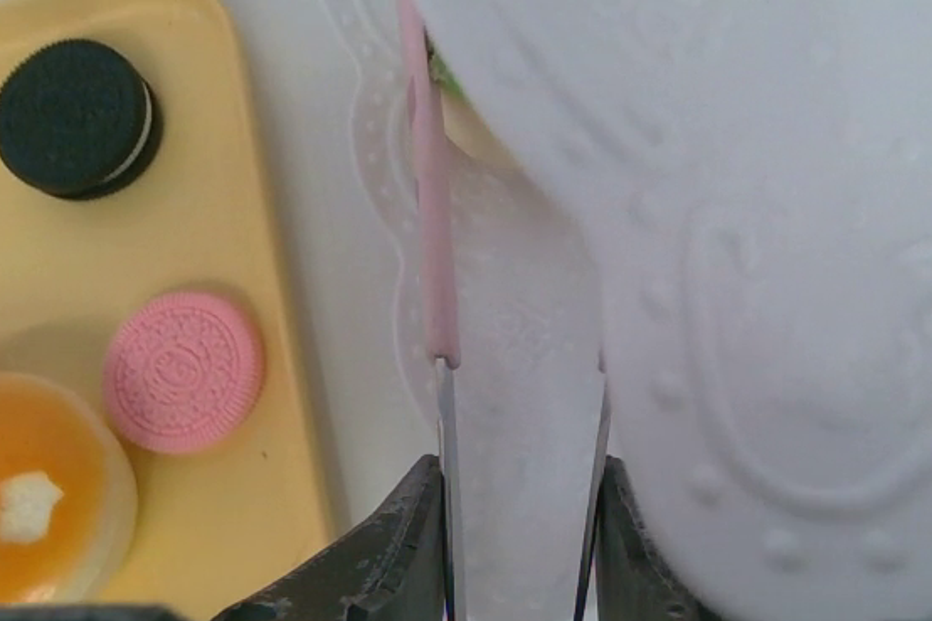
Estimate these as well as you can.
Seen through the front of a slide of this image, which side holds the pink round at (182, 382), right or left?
left
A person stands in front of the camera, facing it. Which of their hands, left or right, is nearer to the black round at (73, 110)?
right
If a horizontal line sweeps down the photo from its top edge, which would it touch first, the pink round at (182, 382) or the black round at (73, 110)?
the black round
